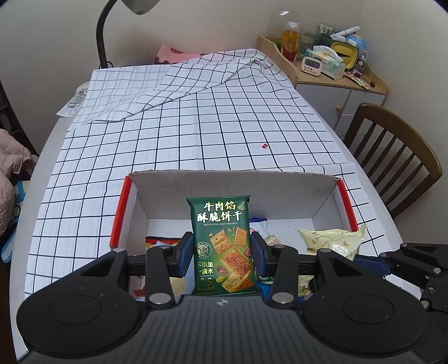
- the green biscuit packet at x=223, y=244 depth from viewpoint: 15.0 centimeters
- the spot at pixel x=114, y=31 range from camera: 59.3 centimeters
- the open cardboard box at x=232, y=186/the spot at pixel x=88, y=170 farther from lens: the spot at pixel x=88, y=170
